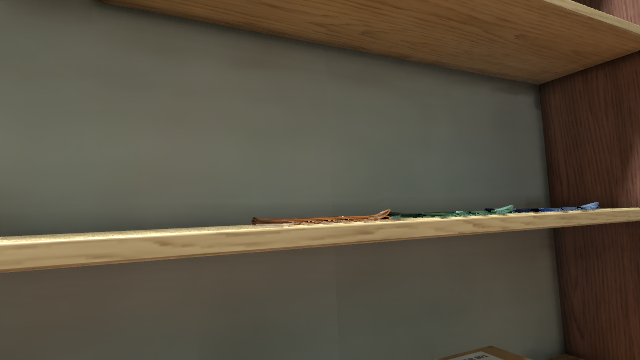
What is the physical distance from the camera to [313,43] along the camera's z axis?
2.386 ft

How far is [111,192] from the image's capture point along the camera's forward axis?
1.801 feet

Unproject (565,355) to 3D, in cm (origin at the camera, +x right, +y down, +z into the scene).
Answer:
(61.1, 43.7, 95.2)

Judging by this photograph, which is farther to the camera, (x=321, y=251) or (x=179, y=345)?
(x=321, y=251)

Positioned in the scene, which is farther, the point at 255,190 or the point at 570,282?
the point at 570,282

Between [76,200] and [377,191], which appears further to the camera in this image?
[377,191]

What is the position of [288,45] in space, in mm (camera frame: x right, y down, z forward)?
(-58, -247, 703)

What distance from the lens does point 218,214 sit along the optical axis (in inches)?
24.17

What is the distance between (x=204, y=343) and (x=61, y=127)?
0.374m

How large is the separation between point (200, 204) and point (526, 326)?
81.1 centimetres

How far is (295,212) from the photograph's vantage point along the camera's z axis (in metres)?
0.675

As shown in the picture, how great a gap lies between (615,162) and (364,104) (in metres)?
0.602

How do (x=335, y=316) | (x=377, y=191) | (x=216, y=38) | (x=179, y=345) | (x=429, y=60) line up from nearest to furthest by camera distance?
(x=179, y=345), (x=216, y=38), (x=335, y=316), (x=377, y=191), (x=429, y=60)

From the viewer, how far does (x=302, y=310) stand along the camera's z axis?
0.662m

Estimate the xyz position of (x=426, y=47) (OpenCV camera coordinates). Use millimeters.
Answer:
(214, -266, 768)

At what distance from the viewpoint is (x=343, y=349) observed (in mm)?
689

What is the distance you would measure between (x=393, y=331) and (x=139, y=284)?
0.468 metres

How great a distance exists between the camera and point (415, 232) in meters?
0.449

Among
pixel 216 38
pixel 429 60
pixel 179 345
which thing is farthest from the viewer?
pixel 429 60

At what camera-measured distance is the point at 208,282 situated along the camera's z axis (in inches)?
23.47

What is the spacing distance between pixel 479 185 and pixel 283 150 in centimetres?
49.0

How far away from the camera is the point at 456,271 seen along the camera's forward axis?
831 mm

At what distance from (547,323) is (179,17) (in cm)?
105.8
